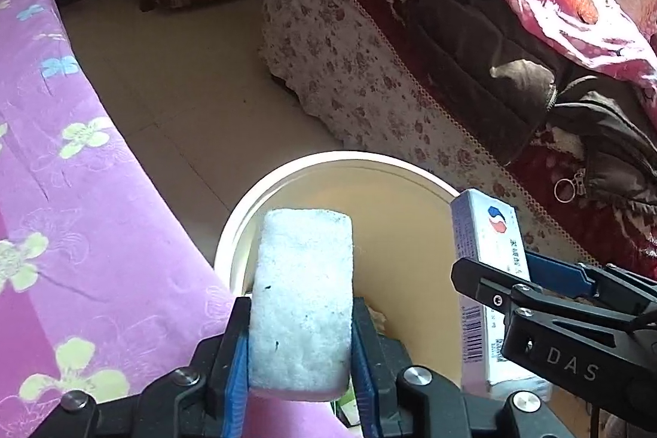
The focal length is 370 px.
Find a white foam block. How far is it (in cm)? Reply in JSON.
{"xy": [303, 300], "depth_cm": 10.3}
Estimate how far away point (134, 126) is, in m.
0.807
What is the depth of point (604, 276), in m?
0.147
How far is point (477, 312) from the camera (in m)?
0.164
